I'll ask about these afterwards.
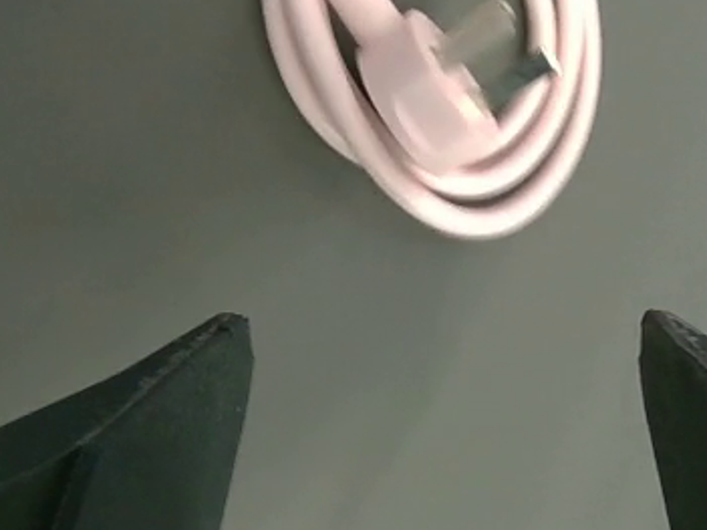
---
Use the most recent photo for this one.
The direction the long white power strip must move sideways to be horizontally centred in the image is left.
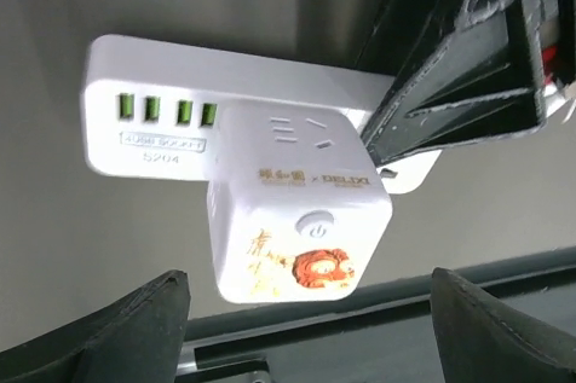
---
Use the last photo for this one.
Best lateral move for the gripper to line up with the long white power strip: left.
